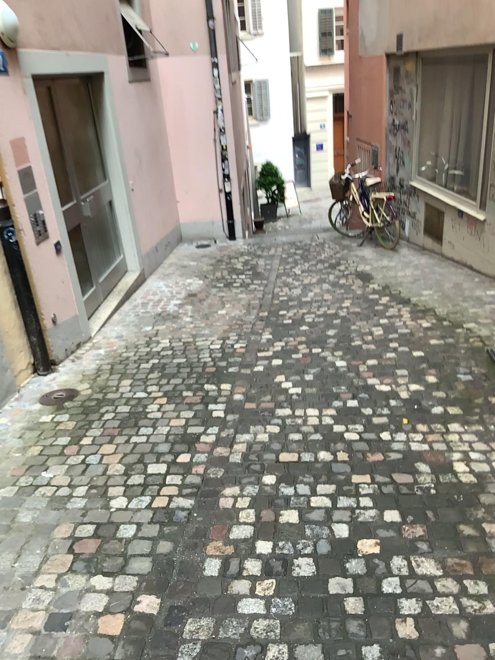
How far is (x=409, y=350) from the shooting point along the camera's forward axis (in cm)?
410

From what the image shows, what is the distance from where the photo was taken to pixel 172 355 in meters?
4.41

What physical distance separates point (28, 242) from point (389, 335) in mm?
2848

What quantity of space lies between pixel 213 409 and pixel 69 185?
256 centimetres

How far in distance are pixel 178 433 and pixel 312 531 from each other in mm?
1146

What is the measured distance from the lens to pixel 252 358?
4250 mm

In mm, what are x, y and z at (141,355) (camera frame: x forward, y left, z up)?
(4457, 847, -267)

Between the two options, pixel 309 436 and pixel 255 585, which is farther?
pixel 309 436

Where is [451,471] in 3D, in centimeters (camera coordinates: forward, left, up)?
(264, -98, -72)

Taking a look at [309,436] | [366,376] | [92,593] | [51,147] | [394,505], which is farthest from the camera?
[51,147]

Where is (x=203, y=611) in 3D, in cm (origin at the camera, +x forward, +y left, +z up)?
(192, 15, -101)

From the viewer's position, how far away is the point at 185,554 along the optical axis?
2.20 m

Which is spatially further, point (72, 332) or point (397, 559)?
point (72, 332)

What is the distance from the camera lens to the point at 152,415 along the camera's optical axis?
135 inches

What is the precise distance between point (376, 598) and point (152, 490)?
3.80 feet

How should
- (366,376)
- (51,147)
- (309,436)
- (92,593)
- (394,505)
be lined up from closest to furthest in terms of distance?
(92,593)
(394,505)
(309,436)
(366,376)
(51,147)

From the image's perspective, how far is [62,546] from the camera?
226cm

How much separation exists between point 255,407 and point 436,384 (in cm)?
118

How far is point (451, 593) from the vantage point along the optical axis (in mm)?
1916

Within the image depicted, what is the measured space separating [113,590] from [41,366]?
2.43 meters

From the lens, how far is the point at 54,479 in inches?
108

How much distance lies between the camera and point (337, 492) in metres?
2.53
